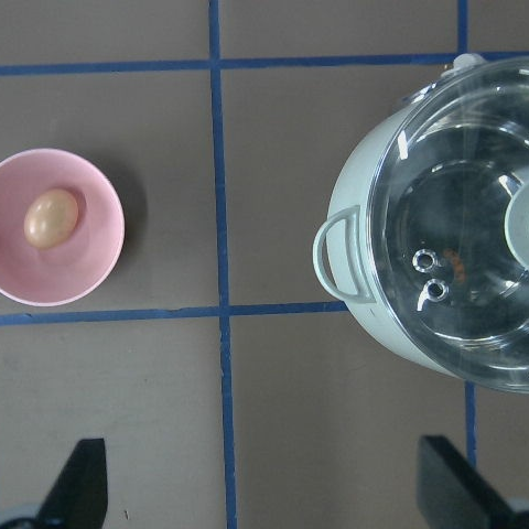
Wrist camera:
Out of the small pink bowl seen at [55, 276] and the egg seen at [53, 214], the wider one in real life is the small pink bowl.
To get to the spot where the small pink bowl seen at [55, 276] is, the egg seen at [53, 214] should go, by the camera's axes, 1 mm right, 59 mm down and 5 mm forward.
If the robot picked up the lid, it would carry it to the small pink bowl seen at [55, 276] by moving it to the left in the frame.
